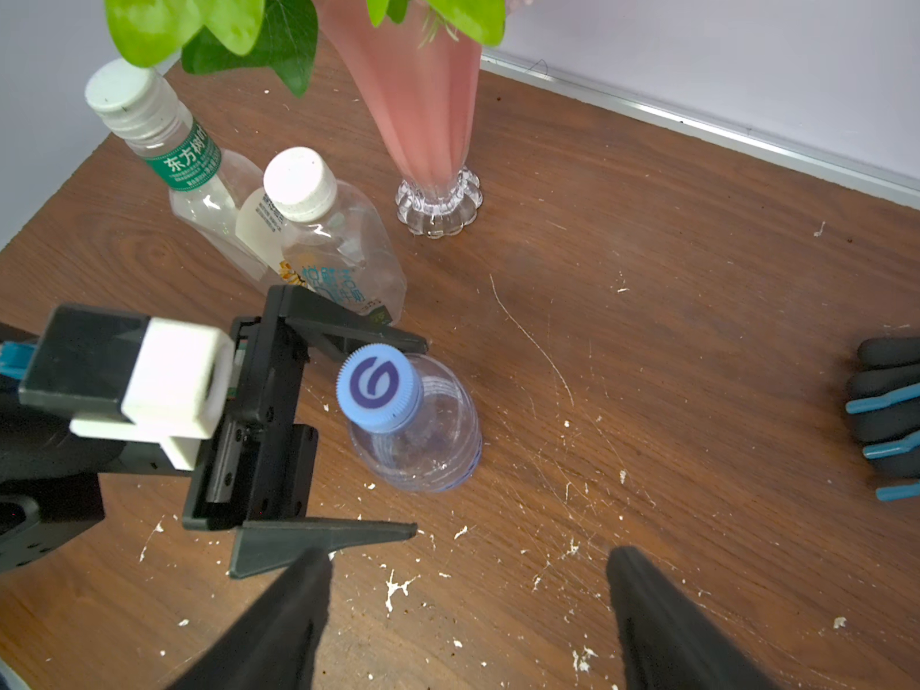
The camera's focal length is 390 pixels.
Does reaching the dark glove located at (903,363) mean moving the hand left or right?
Right, judging by the image.
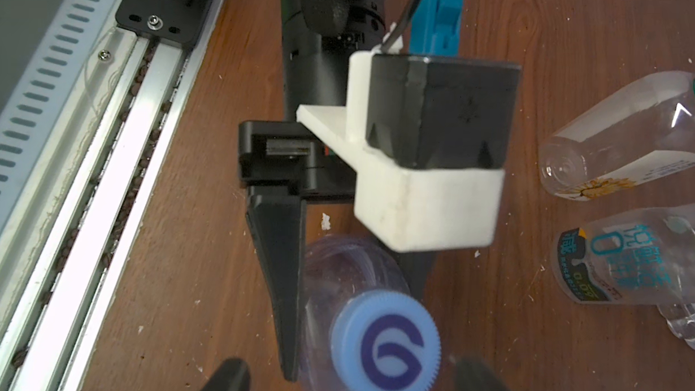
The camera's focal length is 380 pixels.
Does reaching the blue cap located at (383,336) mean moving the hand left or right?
Right, judging by the image.
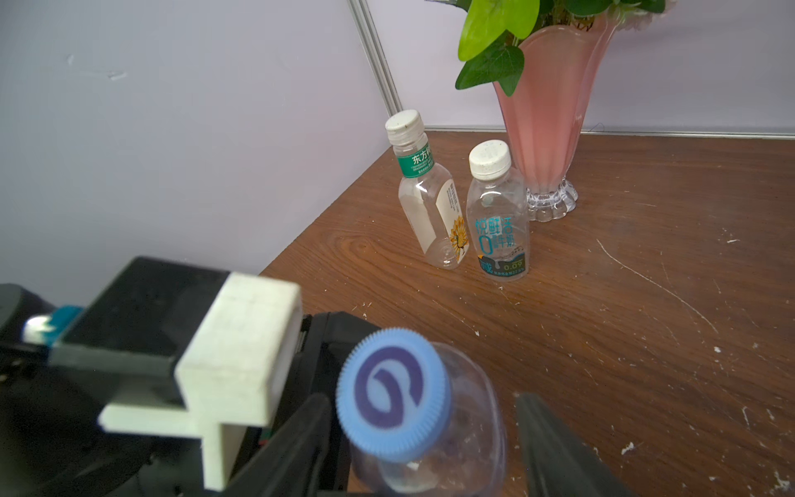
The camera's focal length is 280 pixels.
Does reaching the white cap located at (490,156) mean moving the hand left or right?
Right, judging by the image.
